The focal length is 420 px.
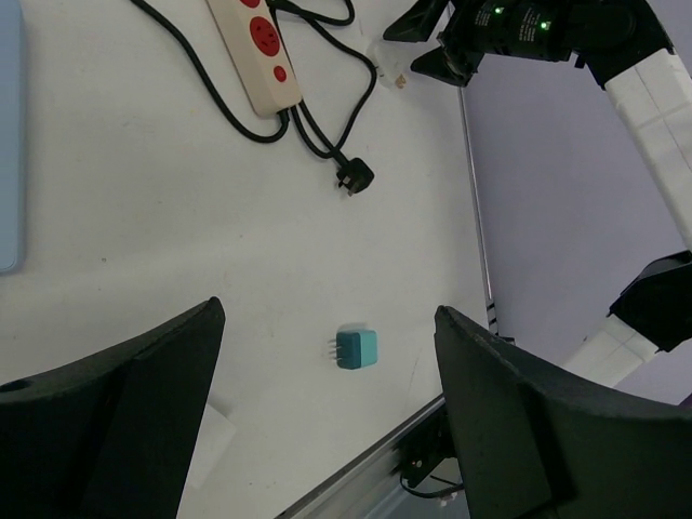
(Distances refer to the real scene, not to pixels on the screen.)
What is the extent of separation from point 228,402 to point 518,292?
0.610 m

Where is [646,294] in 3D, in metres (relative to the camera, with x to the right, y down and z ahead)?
(0.283, 0.030, 0.392)

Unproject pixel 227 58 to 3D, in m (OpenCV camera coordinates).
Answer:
(-0.113, -0.196, 0.405)

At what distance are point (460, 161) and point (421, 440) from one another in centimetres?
45.1

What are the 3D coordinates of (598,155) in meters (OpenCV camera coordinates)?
(0.405, -0.171, 0.668)

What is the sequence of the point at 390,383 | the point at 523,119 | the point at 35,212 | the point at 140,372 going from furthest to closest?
1. the point at 523,119
2. the point at 390,383
3. the point at 35,212
4. the point at 140,372

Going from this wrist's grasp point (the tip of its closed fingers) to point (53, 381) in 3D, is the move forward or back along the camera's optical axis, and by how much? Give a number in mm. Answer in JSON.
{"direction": "back", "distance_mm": 71}

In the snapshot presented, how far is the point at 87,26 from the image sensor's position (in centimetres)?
31.9

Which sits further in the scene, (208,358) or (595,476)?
(208,358)

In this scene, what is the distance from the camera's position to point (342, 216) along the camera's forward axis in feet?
1.671

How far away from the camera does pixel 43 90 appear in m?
0.297

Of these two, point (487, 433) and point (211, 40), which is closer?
point (487, 433)

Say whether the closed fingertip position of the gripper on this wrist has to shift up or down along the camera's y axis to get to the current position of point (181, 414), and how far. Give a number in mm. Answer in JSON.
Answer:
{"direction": "down", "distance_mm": 23}

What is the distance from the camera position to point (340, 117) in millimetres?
514

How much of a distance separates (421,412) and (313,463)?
20.7cm

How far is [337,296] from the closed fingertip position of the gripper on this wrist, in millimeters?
349

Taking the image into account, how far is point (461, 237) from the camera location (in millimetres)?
714

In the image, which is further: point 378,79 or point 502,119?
point 502,119

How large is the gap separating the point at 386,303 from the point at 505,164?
0.397m

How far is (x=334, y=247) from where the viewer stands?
498 millimetres

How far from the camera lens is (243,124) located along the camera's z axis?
0.415 meters

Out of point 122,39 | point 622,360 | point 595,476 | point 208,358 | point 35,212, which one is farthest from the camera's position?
point 622,360

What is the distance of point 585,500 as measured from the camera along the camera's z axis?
0.061m

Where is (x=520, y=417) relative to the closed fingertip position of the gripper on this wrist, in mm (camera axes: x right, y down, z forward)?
(38, 11, -73)

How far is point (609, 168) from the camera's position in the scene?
662 mm

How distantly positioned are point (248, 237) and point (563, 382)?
363mm

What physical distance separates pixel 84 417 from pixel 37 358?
0.276 meters
